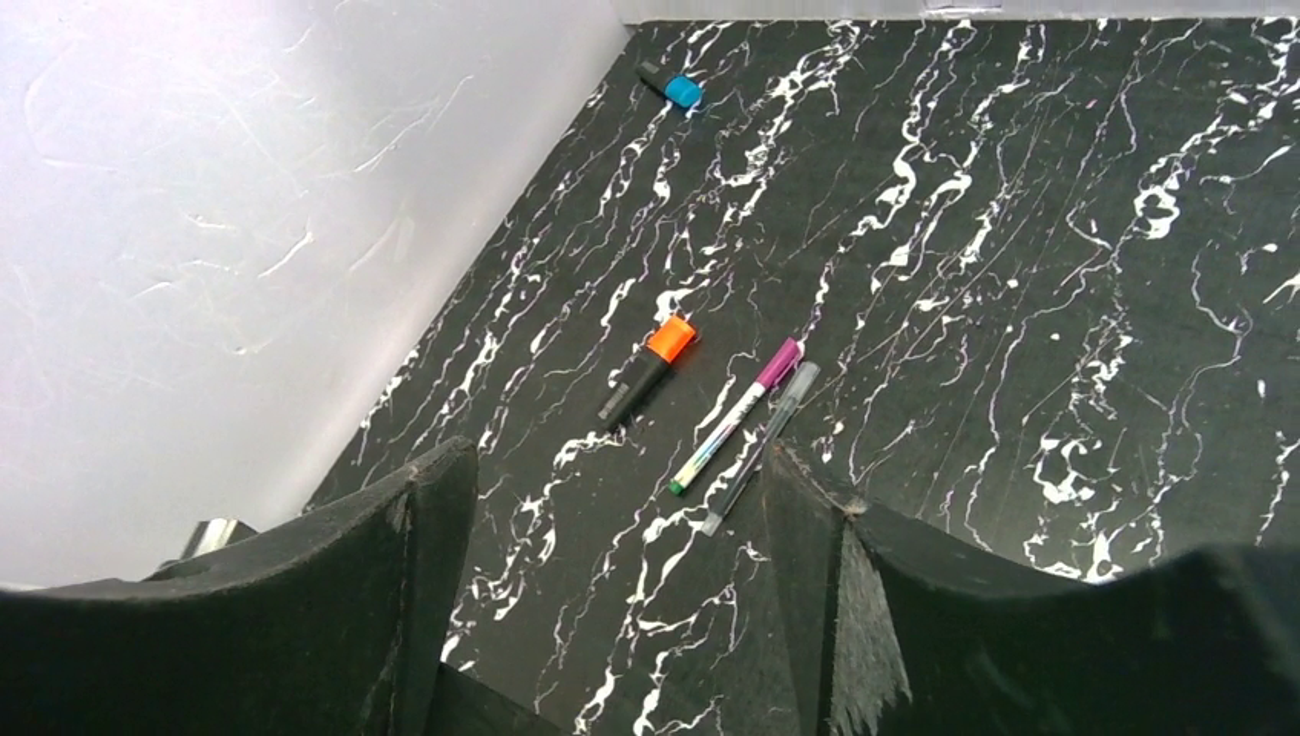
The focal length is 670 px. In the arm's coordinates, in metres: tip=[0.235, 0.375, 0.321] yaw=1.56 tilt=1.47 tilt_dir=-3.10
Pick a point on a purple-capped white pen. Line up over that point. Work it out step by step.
Purple-capped white pen: at (787, 356)
Where the gripper would land: (866, 667)
Offset right in the picture ≈ -0.015 m
Offset up in the picture ≈ 0.210 m
Picture right, in the arm's axes = (cos(yaw), sin(yaw)) = (cos(1.56), sin(1.56)) = (0.011, 1.000)
Picture up, in the arm's axes = (-sin(yaw), cos(yaw)) = (-1.000, 0.011)
Move = offset right × picture right + offset up × picture up = -0.015 × (0.011, 1.000) + 0.210 × (-1.000, 0.011) = (-0.210, -0.013) m
Goal = tip + move = (0.235, 0.375) + (-0.210, -0.013) = (0.025, 0.362) m
Distance to move = √((-0.210)² + (-0.013)²) = 0.210 m
Lined up before moving (within 0.02 m)? 0.210 ≥ 0.02, so no
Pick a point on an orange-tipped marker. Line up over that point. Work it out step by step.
Orange-tipped marker: at (675, 336)
Where the gripper would land: (866, 667)
Offset right in the picture ≈ -0.098 m
Offset up in the picture ≈ 0.249 m
Picture right, in the arm's axes = (cos(yaw), sin(yaw)) = (cos(1.56), sin(1.56)) = (0.011, 1.000)
Picture up, in the arm's axes = (-sin(yaw), cos(yaw)) = (-1.000, 0.011)
Move = offset right × picture right + offset up × picture up = -0.098 × (0.011, 1.000) + 0.249 × (-1.000, 0.011) = (-0.250, -0.095) m
Goal = tip + move = (0.235, 0.375) + (-0.250, -0.095) = (-0.015, 0.280) m
Distance to move = √((-0.250)² + (-0.095)²) = 0.267 m
Lined up before moving (within 0.02 m)? 0.267 ≥ 0.02, so no
